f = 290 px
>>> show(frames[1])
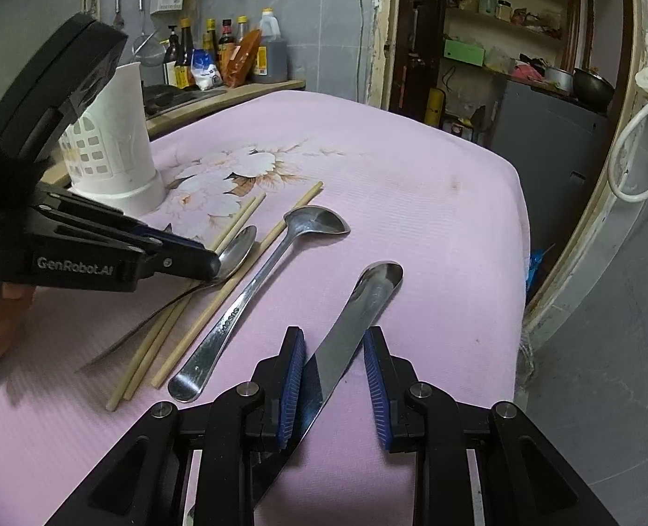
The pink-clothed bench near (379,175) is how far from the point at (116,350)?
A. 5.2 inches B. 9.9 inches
B
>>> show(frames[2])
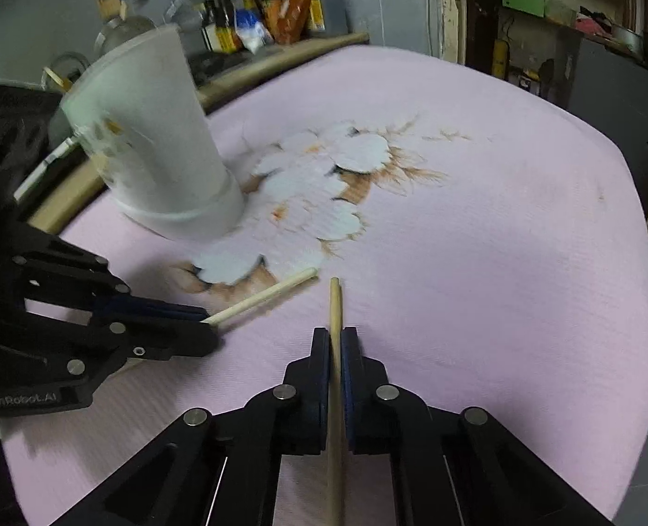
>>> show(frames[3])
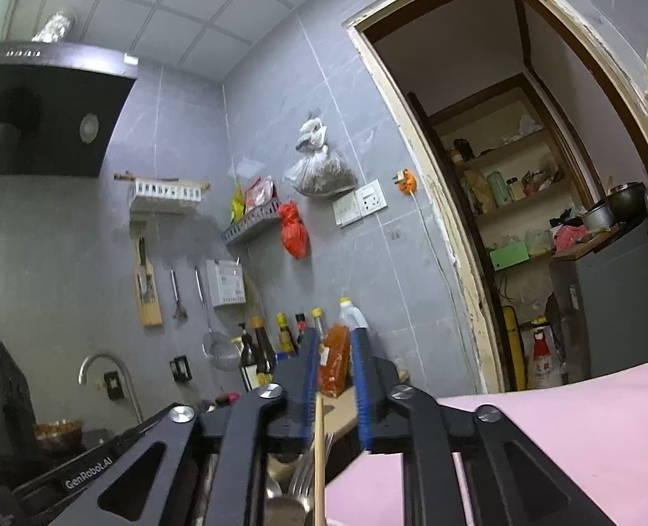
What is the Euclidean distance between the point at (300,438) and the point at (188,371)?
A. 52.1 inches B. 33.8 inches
B
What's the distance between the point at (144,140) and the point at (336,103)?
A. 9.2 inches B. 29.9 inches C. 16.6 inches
B
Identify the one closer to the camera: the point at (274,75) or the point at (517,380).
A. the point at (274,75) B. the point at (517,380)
A
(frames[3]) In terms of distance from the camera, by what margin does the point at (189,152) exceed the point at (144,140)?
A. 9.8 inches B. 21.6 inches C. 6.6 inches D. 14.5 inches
C
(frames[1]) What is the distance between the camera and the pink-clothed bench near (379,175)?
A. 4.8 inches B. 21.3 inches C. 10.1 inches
C
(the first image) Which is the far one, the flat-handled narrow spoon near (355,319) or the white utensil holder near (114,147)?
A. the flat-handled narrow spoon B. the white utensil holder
B
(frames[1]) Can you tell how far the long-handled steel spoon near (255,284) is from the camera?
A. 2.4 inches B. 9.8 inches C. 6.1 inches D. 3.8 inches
C
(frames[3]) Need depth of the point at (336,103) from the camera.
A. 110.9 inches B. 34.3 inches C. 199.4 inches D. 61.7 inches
B
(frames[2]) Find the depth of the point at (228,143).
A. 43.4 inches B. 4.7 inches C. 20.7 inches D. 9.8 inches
D
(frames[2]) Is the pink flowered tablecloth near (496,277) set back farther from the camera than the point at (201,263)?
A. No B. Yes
A
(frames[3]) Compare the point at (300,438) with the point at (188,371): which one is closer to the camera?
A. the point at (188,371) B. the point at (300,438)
B
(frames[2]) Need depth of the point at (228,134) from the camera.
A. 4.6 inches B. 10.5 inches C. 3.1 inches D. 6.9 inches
B
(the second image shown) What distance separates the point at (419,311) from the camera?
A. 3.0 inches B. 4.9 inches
B
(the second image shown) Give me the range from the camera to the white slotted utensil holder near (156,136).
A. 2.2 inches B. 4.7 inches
B
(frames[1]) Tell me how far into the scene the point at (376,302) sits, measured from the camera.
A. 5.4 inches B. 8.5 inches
A
